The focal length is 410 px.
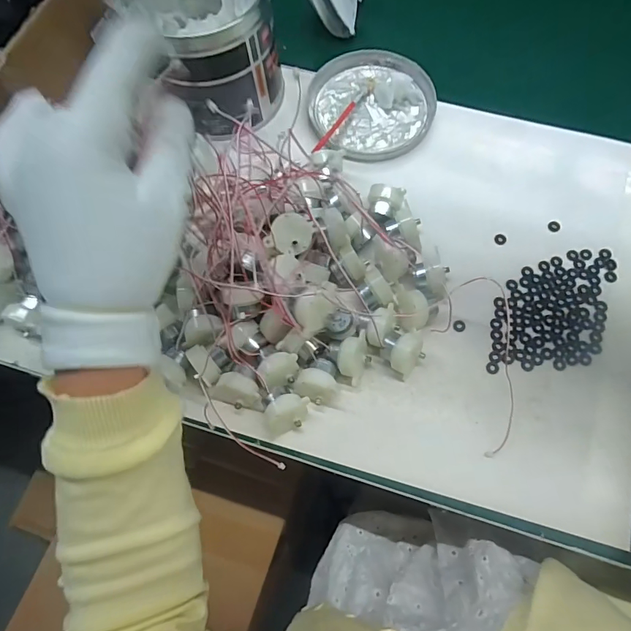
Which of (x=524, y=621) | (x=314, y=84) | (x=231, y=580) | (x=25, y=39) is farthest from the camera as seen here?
(x=231, y=580)

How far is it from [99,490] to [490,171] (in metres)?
0.41

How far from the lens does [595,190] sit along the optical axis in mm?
386

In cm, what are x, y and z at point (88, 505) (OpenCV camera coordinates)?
(-11.9, 10.2, 21.7)

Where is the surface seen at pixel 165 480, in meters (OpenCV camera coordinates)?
(-0.089, 0.100, 0.243)

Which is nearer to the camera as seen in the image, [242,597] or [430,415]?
[430,415]

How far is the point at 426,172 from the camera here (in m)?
0.40

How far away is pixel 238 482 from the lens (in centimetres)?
53.2

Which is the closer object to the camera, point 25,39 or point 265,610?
point 25,39

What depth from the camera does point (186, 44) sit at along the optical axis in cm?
37.1

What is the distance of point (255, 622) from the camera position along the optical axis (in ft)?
1.51

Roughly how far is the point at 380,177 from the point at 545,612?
1.212 feet

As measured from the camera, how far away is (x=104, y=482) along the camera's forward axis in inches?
8.30

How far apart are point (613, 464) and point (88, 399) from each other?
1.187 ft

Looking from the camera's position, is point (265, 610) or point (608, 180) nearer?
point (608, 180)

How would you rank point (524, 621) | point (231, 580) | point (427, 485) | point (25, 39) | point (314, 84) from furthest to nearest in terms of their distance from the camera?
point (231, 580), point (314, 84), point (25, 39), point (427, 485), point (524, 621)

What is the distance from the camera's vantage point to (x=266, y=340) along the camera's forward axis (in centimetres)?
33.6

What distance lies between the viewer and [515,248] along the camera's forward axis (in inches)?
14.66

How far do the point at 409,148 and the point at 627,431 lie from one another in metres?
0.32

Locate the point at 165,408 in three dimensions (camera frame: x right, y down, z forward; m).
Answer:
(-0.084, 0.054, 0.235)

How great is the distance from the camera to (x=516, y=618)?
0.721ft

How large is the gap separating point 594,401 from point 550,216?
17.7 centimetres

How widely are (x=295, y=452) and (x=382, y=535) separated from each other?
0.645 feet
